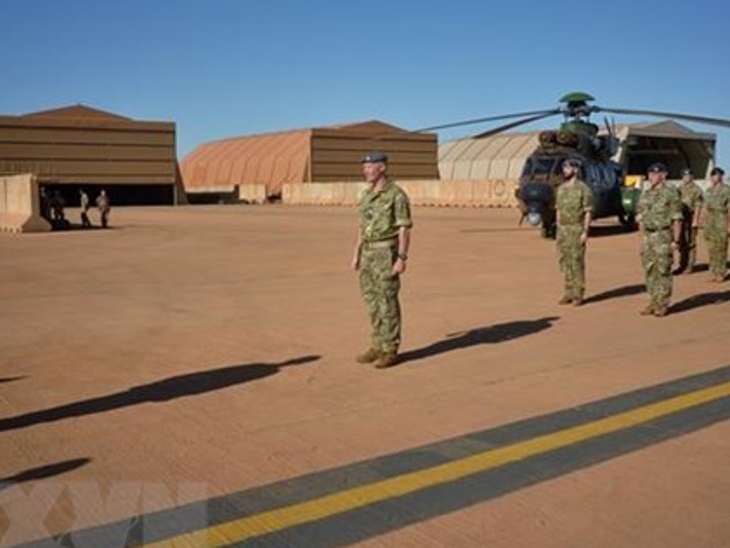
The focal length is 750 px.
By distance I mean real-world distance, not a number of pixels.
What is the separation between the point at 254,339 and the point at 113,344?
1384 millimetres

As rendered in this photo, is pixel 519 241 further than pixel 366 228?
Yes

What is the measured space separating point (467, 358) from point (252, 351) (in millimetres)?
1998

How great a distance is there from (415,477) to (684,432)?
1803 millimetres

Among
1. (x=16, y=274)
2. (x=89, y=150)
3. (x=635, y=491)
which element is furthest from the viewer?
(x=89, y=150)

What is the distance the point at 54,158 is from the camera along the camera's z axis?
4906cm

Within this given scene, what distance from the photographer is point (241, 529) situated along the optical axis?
3.43 m

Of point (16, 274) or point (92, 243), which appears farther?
point (92, 243)

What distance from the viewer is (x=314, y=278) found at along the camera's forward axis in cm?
1245

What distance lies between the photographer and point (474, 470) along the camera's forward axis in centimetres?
409

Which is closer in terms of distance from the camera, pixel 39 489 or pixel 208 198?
pixel 39 489

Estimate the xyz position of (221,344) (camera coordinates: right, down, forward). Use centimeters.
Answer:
(-142, 69, 735)

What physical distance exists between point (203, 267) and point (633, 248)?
9794 mm

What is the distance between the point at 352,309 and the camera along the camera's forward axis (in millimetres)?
9334

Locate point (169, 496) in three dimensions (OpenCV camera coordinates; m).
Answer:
(-0.99, 1.12, 3.79)

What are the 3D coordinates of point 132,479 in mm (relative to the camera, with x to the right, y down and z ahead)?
(-1245, 1099, 4018)

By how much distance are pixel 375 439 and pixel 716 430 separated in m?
2.11

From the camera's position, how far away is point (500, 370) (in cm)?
628

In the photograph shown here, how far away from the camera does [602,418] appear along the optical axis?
492 centimetres

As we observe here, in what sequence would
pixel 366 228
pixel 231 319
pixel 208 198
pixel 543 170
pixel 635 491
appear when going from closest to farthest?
pixel 635 491
pixel 366 228
pixel 231 319
pixel 543 170
pixel 208 198

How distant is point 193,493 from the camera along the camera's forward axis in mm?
3842

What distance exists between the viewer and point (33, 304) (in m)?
9.95

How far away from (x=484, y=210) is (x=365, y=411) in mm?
35806
